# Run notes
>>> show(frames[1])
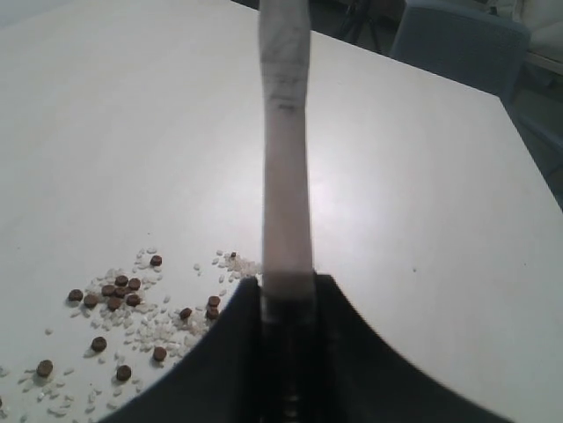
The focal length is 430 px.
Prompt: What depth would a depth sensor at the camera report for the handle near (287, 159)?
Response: 10.4 cm

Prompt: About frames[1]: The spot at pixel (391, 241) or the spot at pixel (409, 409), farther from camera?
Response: the spot at pixel (391, 241)

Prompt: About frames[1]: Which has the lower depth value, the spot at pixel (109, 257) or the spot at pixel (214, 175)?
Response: the spot at pixel (109, 257)

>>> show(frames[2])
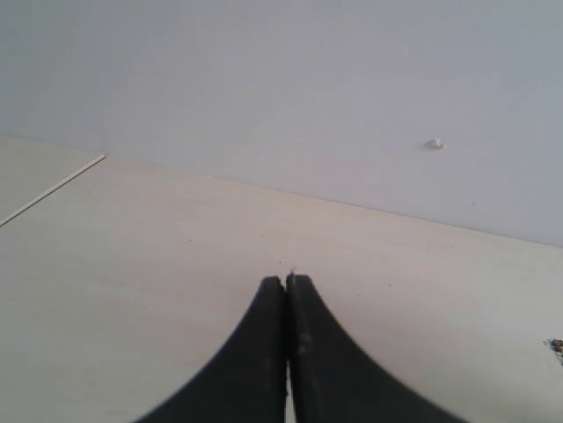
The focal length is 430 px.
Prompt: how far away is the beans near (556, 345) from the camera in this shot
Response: 47.6 cm

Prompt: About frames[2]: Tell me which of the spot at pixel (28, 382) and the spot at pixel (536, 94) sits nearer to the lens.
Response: the spot at pixel (28, 382)

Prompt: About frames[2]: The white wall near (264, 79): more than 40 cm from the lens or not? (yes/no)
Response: yes

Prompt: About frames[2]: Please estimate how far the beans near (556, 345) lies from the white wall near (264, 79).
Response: 47.8 cm

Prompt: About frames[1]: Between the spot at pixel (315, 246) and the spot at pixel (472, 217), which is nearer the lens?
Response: the spot at pixel (315, 246)

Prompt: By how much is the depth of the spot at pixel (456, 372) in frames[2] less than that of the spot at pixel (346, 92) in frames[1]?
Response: 22.1 cm

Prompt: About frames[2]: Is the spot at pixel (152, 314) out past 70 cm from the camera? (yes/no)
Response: no

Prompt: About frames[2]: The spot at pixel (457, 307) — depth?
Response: 50.7 cm

